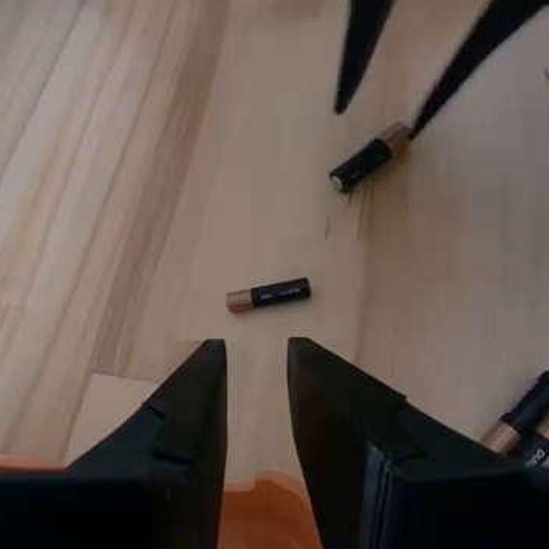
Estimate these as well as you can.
Question: How far away along the pointing direction is the black-and-gold battery located at 291,291 from the gripper fingertips?
Answer: About 13.8 cm.

Question: Compared with the jaws, is the black-and-gold battery located at 291,291 on the left or the right?
Answer: Right.

